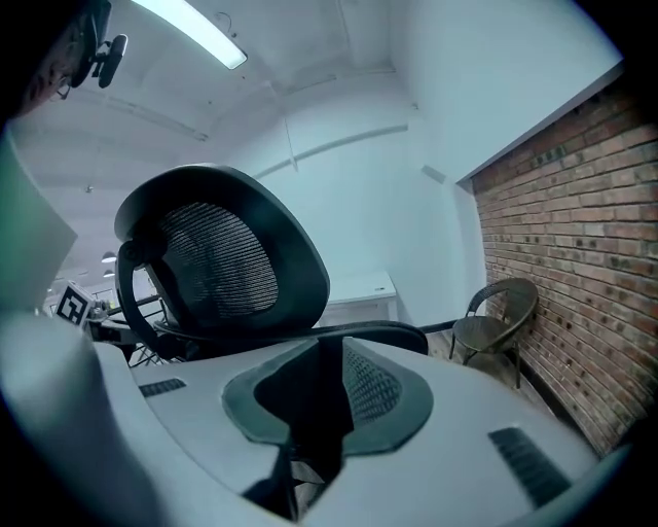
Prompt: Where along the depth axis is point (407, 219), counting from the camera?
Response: 4.4 feet

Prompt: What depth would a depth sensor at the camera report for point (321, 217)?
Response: 5.0 feet

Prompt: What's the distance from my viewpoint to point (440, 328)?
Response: 4.5 feet

